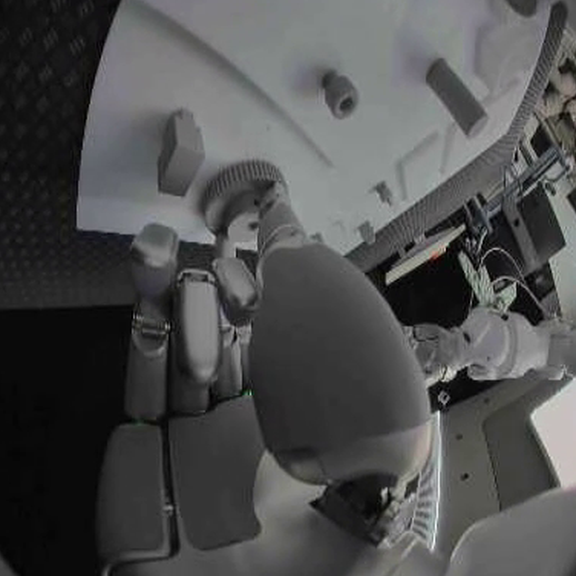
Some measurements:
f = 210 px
Input: Range to the small gear located at (242, 190)? No need to be exact.
Output: Looks like 5 in.
Input: More than 5 in between the camera and the short round stud located at (340, 92)?
Output: No
Input: Determine the additional camera distance of pixel (236, 169) over pixel (322, 100). No need to be exact.
Output: About 1 in.
Input: distance camera pixel (117, 297)
No need to be exact.
Output: The depth is 7 in.
Input: Which one is deeper in the image, the small block located at (181, 152) or pixel (149, 175)?
Output: Pixel (149, 175) sits farther back.
Input: Not the pixel distance, the real one: how far is the short round stud located at (340, 92) from the small gear located at (242, 190)? No need to be exact.
Output: They're about 3 in apart.
Input: Which is farther out, pixel (438, 137) or pixel (302, 75)?
Output: I think pixel (438, 137).
Input: depth of pixel (406, 187)
No need to be exact.
Output: Roughly 9 in.
